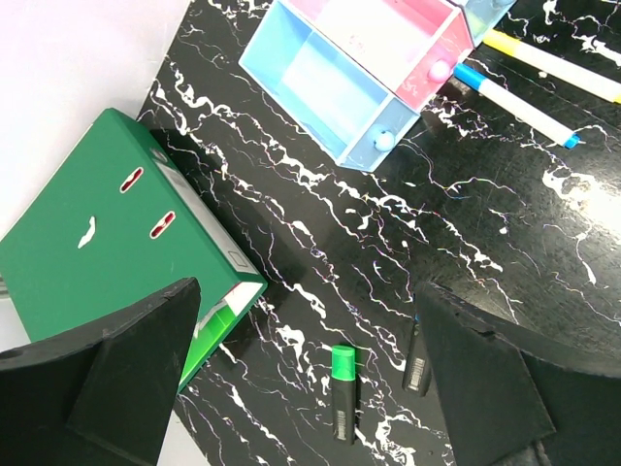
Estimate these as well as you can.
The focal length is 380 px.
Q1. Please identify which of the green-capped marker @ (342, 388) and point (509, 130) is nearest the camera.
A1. point (509, 130)

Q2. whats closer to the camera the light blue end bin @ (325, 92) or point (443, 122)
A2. point (443, 122)

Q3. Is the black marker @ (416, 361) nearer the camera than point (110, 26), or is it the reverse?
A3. the black marker @ (416, 361)

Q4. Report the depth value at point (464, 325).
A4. 0.104 metres

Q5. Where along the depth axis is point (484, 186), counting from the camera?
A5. 0.343 metres

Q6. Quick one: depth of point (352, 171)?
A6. 0.407 metres

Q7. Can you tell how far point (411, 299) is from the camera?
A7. 0.378 metres

